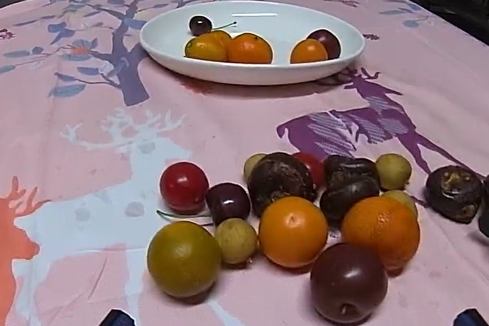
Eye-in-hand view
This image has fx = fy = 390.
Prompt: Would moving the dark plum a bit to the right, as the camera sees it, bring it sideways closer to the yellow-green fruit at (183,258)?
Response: no

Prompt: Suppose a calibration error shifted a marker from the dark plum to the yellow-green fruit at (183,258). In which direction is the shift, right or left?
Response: left

